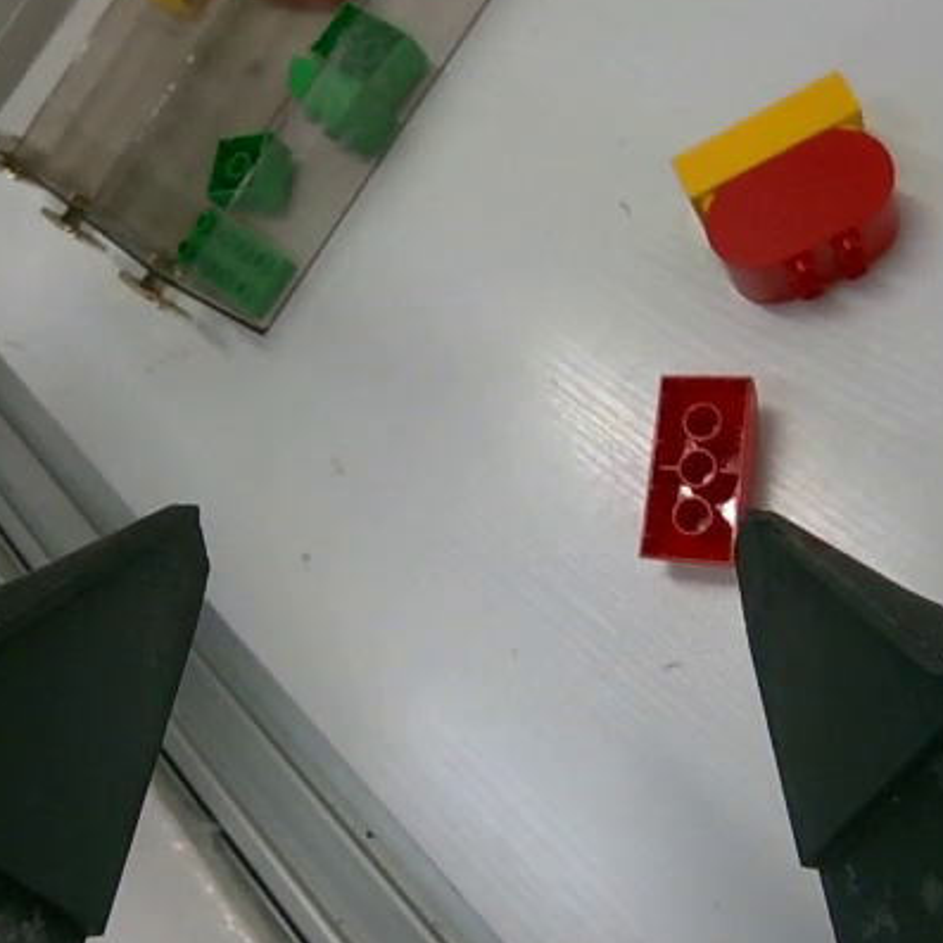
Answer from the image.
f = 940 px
Shove the green lego at 236,264 toward the yellow brick at 823,105: does it go right or left in this picture? Format: JSON
=> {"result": "right"}
If you spun the picture half a turn, which of the green lego at 236,264 or the yellow brick at 823,105 would sit higher in the frame? Format: JSON
=> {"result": "the green lego"}
If a robot asked for the item further right, in the camera's view, chose wrongly, which did it take, the green lego at 236,264 or the yellow brick at 823,105? Format: JSON
=> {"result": "the green lego"}
